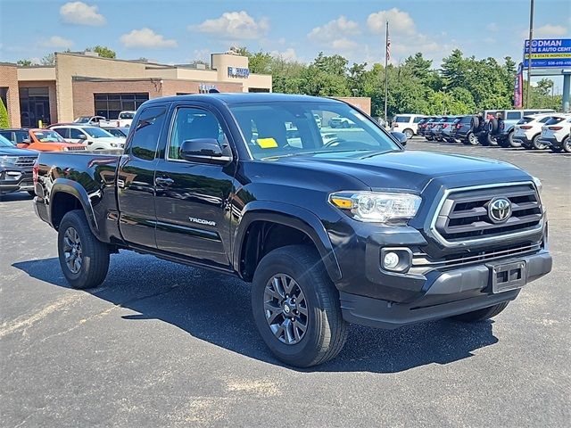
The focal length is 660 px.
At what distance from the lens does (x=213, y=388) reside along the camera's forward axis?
444cm

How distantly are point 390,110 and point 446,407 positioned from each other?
7236 cm

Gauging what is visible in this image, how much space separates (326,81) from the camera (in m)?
76.8

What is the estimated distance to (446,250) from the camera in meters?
4.25

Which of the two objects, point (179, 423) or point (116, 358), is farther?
point (116, 358)

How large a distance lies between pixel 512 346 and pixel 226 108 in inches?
119

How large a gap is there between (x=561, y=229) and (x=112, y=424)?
847 centimetres

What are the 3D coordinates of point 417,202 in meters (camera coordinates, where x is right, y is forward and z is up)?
(0.86, 4.31, 0.07)

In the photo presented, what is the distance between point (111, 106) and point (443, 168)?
54.6m

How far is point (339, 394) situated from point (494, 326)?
2.01 meters

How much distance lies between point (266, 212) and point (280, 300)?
0.65 m

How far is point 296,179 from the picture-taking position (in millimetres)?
4750

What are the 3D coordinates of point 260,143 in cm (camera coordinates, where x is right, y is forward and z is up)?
(-20, 546, 59)

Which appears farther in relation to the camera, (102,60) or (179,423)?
(102,60)

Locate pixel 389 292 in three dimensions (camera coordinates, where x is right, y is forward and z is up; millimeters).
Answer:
(664, 4223, -504)

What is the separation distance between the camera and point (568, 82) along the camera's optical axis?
186 ft

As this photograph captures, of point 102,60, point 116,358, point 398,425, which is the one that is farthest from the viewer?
point 102,60

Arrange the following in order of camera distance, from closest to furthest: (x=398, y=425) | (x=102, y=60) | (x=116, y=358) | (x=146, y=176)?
1. (x=398, y=425)
2. (x=116, y=358)
3. (x=146, y=176)
4. (x=102, y=60)

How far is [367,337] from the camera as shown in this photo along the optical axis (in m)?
5.43

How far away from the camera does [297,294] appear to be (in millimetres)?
4766

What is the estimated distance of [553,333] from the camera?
5.46 m

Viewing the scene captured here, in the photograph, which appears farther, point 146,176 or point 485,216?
point 146,176

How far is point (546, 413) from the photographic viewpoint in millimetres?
3979
